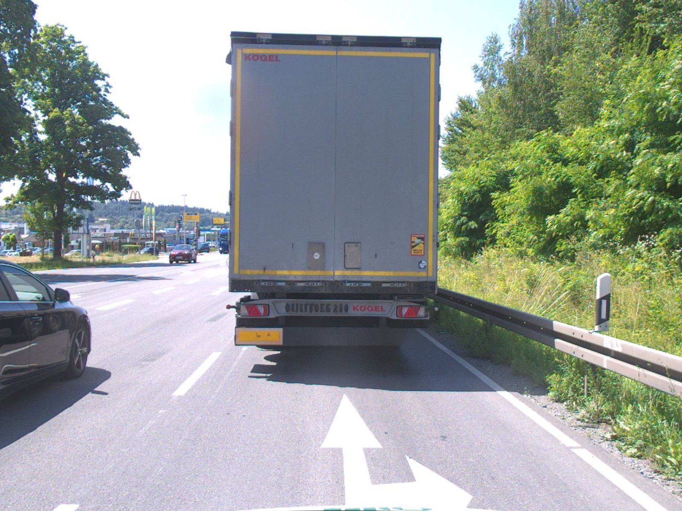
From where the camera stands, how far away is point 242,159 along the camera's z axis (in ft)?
27.1

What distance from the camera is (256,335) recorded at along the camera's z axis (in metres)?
8.36

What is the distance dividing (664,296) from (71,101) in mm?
53053

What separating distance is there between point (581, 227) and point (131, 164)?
154 feet

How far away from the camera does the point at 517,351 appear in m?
9.54

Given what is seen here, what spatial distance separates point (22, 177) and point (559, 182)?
46.2m

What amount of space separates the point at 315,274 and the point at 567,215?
43.6ft

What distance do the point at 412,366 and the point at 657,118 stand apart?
9.63 m

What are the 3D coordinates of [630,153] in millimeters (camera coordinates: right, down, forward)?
(6555, -2213, 15569)

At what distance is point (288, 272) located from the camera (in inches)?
328

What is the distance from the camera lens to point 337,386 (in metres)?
7.83

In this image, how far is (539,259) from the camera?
843 inches

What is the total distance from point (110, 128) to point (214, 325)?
43975mm

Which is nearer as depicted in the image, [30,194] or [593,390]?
[593,390]

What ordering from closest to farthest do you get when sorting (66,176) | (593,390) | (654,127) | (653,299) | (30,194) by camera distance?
(593,390)
(653,299)
(654,127)
(30,194)
(66,176)

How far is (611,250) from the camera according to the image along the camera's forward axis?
16815mm

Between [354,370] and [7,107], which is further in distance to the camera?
[7,107]

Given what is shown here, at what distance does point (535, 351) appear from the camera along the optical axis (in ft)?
29.8

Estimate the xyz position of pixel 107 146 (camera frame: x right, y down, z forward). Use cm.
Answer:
(-1817, -811, 5358)

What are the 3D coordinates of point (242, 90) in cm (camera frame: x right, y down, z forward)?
(-117, -188, 822)

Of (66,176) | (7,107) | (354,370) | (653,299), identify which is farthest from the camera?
(66,176)

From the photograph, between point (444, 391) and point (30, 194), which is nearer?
point (444, 391)

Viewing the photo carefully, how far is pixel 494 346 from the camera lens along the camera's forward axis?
10235 mm
